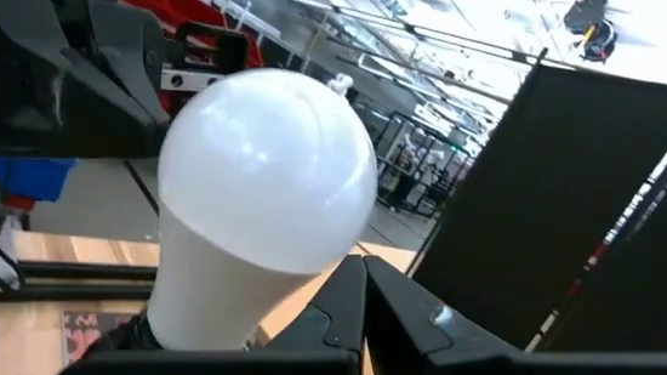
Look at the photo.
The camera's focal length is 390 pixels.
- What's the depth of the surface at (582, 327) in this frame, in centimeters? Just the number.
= 99.5
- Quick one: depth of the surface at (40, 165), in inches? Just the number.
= 62.0
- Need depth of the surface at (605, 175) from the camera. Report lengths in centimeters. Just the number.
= 105.9
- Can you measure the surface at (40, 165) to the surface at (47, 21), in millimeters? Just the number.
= 1808
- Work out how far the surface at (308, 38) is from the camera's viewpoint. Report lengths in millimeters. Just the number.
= 5511
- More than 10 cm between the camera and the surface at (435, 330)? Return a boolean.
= false
